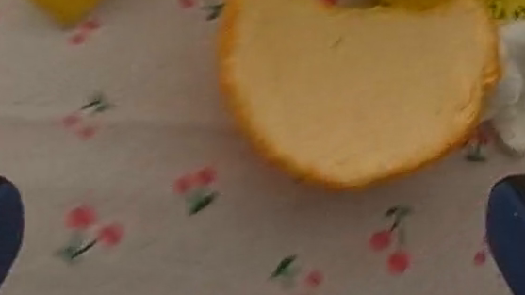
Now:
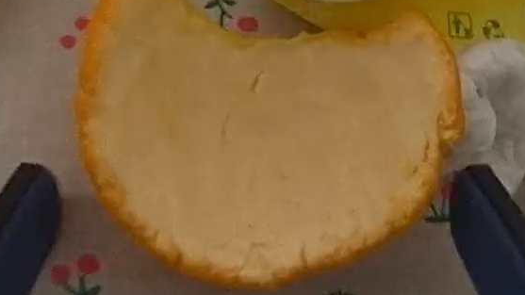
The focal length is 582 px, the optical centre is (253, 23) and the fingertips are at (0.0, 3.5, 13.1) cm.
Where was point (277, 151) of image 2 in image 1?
[358, 90]
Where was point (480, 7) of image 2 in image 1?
out of view
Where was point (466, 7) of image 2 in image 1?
out of view
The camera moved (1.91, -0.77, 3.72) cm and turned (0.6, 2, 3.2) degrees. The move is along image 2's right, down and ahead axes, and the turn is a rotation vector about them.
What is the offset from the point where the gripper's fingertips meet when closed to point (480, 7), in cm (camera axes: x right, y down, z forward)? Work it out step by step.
In image 1: out of view, so can't triangulate
Estimated depth ~ 14.1 cm
Right of the camera ~ 5.8 cm
Down from the camera ~ -0.4 cm
Offset = (right, down, depth) - fingertips = (5.8, -0.4, 14.1) - (0.0, 3.5, 13.1) = (5.8, -3.9, 1.0) cm
Would closing now pinch that exact spot? no
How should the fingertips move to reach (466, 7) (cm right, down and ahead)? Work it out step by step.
In image 1: out of view, so can't triangulate
Estimated depth ~ 14.1 cm
Right of the camera ~ 5.4 cm
Down from the camera ~ -0.4 cm
Offset = (right, down, depth) - fingertips = (5.4, -0.4, 14.1) - (0.0, 3.5, 13.1) = (5.4, -3.9, 1.0) cm
Would closing now pinch that exact spot? no
